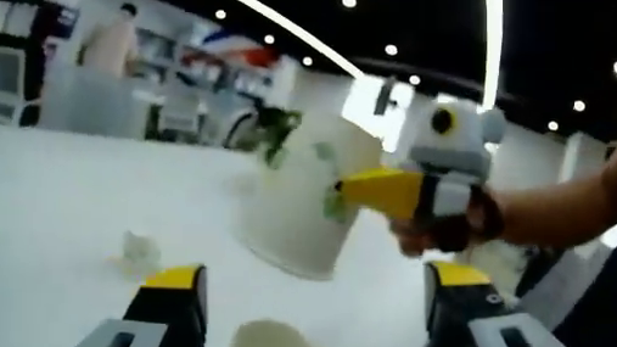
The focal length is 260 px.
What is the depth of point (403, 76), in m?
5.590
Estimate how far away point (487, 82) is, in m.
3.166
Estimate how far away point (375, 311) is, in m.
0.425
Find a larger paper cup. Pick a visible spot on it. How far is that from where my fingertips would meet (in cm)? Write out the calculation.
Where the fingertips would meet: at (304, 256), depth ≈ 12.4 cm
Larger paper cup: at (295, 222), depth ≈ 12.0 cm
Ahead = object depth − fingertip depth = 12.0 − 12.4 = -0.4 cm
Right of the fingertips ≈ -0.4 cm
Down from the fingertips ≈ -1.9 cm
Distance = √(ahead² + right² + down²) = √((-0.4)² + (-0.4)² + (-1.9)²) = 2.0 cm
